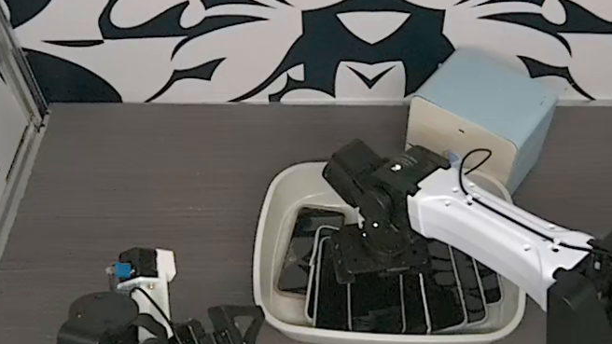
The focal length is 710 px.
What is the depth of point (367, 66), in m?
1.21
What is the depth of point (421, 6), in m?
1.13
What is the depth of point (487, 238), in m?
0.64
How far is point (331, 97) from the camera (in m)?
1.25
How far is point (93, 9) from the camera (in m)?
1.11
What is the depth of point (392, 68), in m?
1.21
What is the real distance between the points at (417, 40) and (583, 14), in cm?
26.7
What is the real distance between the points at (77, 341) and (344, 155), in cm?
35.5
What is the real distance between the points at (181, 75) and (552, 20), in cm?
62.8
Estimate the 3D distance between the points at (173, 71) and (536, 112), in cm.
60.8
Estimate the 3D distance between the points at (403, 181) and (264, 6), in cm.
52.4
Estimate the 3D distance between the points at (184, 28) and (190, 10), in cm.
3.4
